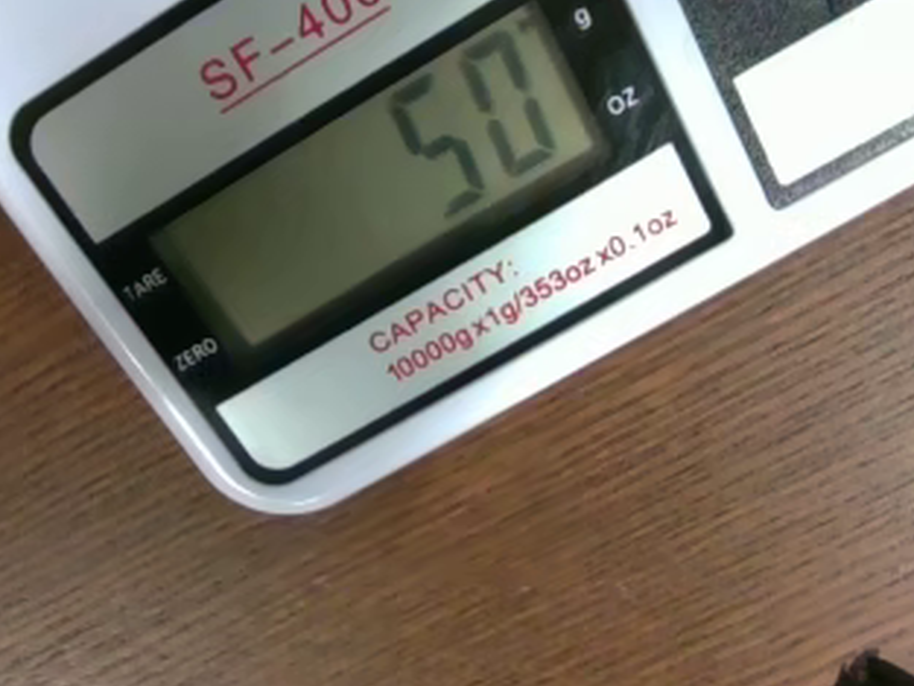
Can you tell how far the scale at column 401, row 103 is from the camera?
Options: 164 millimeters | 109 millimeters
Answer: 109 millimeters
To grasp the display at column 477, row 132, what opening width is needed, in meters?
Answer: 0.018 meters
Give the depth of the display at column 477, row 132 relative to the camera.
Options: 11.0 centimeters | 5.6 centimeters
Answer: 11.0 centimeters
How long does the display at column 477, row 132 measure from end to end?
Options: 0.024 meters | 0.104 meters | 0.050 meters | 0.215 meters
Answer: 0.050 meters
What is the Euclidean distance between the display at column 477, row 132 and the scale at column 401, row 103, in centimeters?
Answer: 0.9 centimeters
